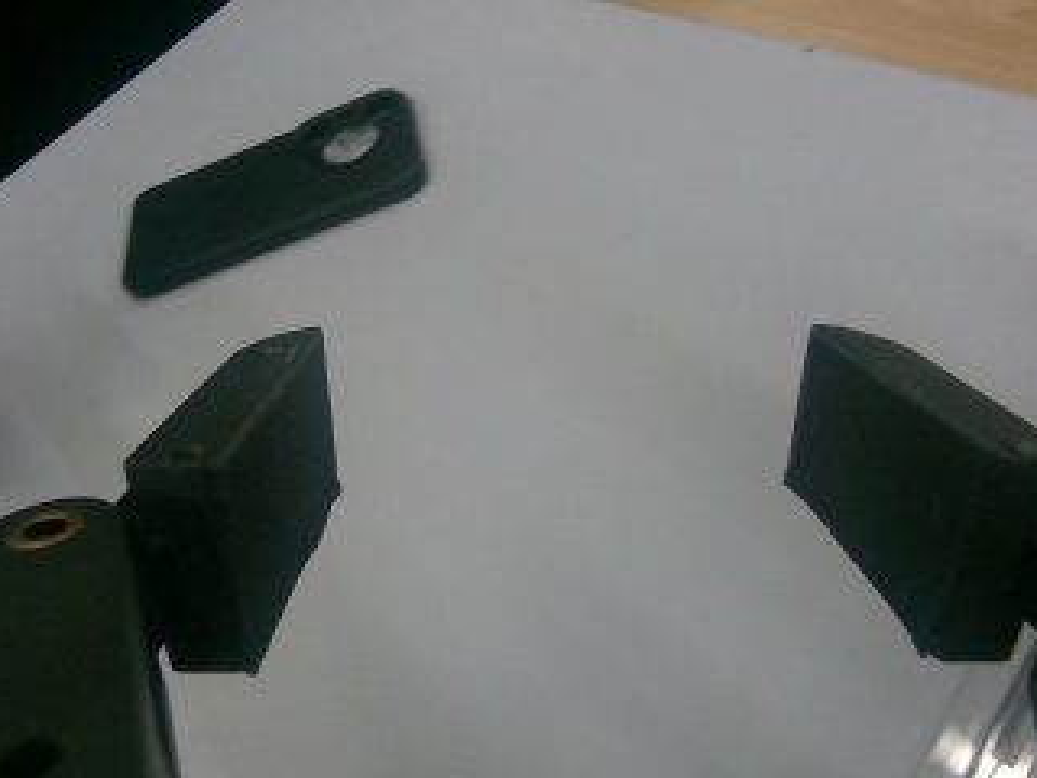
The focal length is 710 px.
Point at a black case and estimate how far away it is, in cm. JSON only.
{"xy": [270, 183], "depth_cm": 35.7}
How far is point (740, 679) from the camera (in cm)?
19.2
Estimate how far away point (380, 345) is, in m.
0.29
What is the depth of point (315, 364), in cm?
9.6
